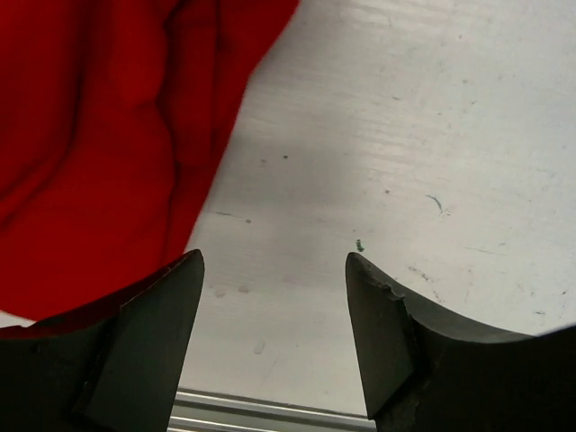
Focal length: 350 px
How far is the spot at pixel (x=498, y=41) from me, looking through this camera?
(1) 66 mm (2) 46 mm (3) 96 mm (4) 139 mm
4
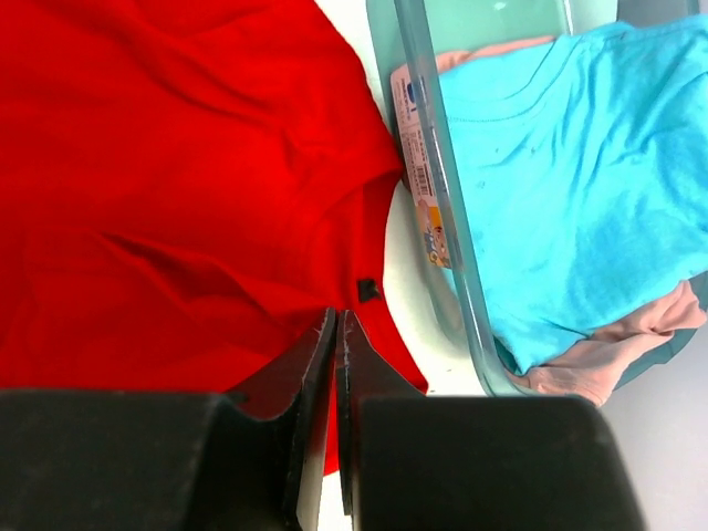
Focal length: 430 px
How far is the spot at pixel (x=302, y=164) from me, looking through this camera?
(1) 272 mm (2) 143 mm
1
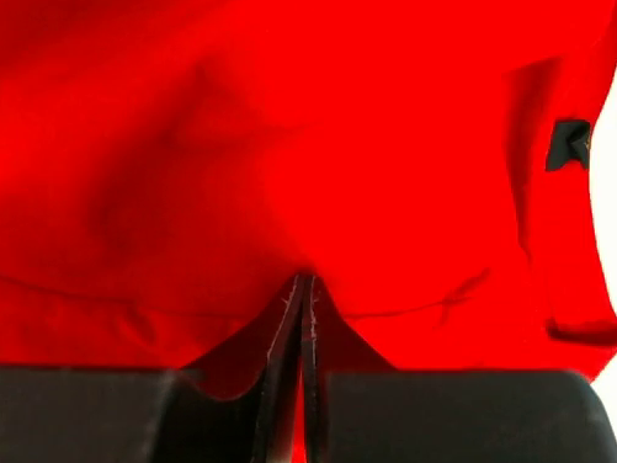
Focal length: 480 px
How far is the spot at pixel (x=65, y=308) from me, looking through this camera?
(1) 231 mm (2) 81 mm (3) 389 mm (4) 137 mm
4
